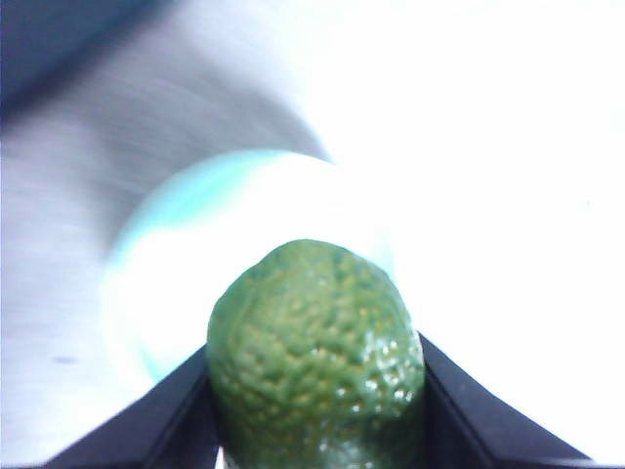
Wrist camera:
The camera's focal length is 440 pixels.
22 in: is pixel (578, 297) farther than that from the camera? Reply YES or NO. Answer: NO
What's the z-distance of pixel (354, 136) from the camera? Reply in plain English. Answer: Seen from the camera, pixel (354, 136) lies at a depth of 9.5 in.
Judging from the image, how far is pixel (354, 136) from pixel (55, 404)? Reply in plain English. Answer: The real-world distance between pixel (354, 136) and pixel (55, 404) is approximately 8.0 in.
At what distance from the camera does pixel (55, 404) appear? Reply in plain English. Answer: Pixel (55, 404) sits 8.6 in from the camera.
